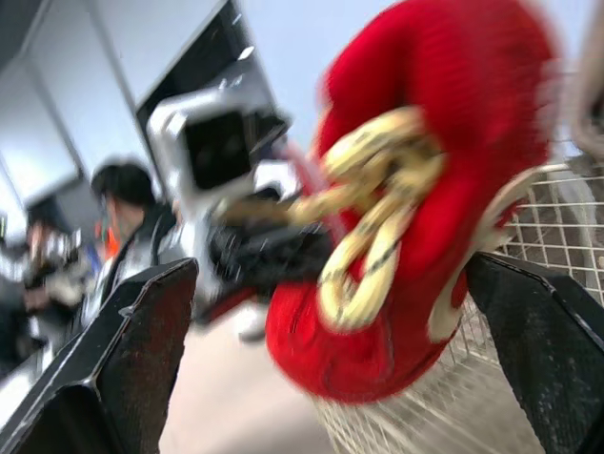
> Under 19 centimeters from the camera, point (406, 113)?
Yes.
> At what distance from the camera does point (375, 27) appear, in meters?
Approx. 0.078 meters.
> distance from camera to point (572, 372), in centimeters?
Approx. 6.3 centimeters.
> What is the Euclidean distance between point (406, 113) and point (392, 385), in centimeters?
Approx. 8.0 centimeters.
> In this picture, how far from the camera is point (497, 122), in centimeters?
Approx. 7.2 centimeters.
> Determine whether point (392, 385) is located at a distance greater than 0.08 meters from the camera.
Yes.
